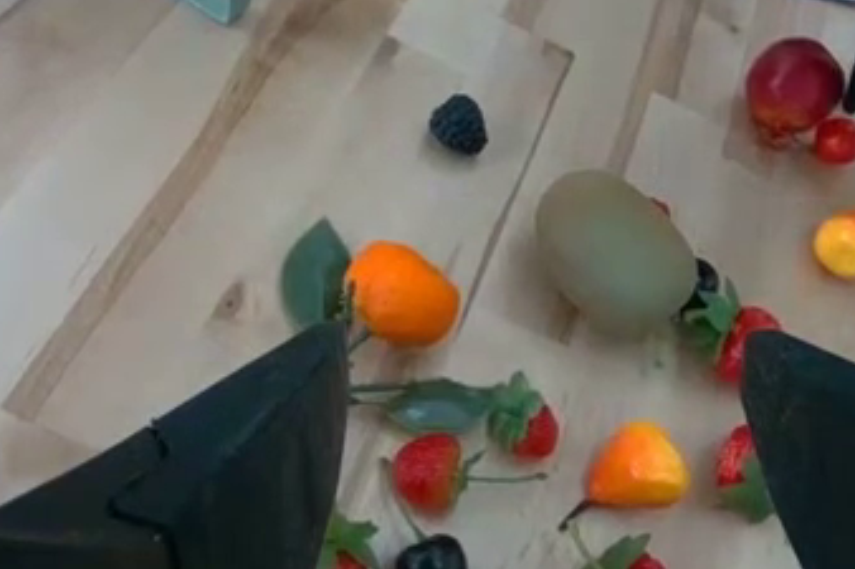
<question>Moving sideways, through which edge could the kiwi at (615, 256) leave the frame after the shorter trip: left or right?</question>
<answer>right</answer>
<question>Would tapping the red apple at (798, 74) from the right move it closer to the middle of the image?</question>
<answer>yes</answer>
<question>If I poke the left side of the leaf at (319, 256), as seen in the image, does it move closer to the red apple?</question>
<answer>yes</answer>
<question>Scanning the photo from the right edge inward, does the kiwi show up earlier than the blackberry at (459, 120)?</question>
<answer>yes</answer>
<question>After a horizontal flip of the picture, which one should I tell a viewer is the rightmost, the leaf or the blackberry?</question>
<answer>the leaf</answer>
